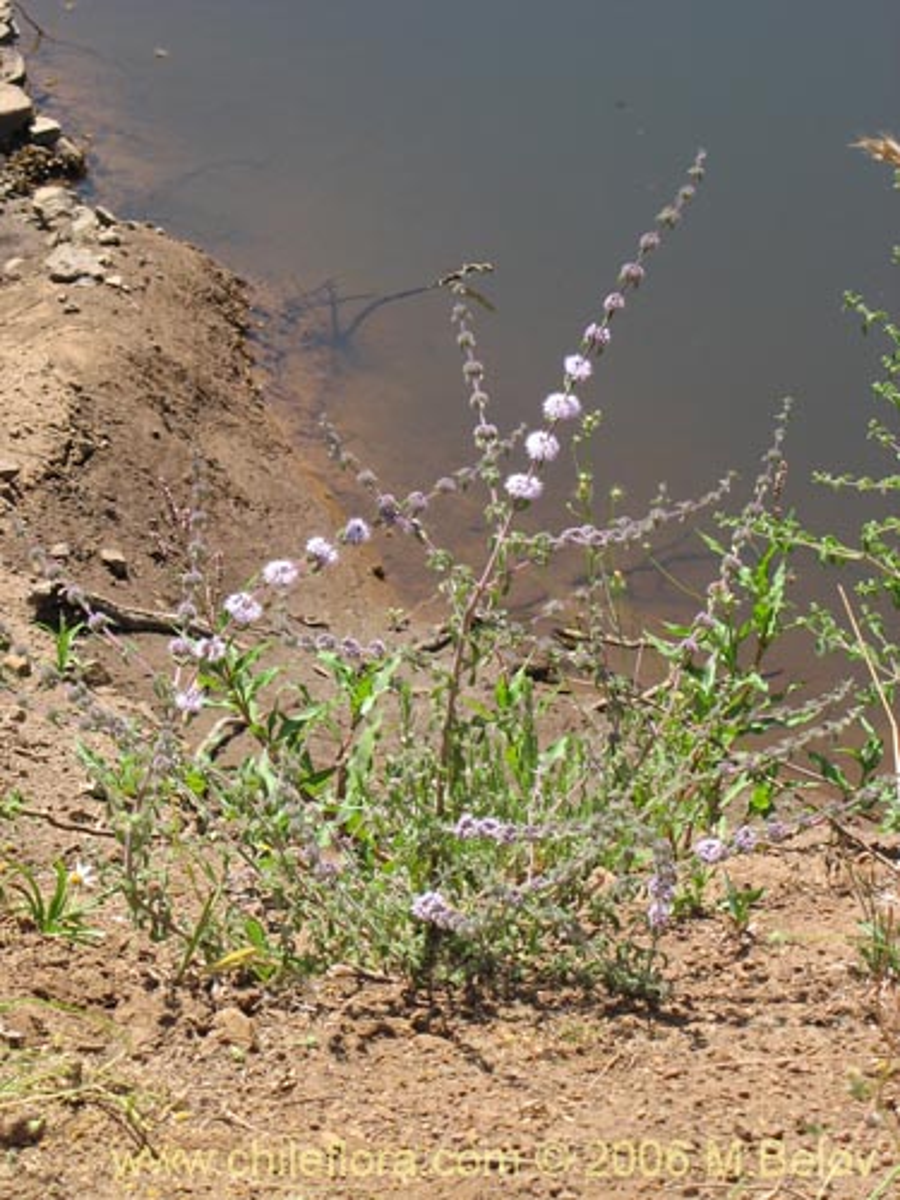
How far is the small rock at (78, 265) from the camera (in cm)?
735.2
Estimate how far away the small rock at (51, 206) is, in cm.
787.1
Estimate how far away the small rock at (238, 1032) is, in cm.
330.9
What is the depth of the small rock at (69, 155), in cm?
873.4
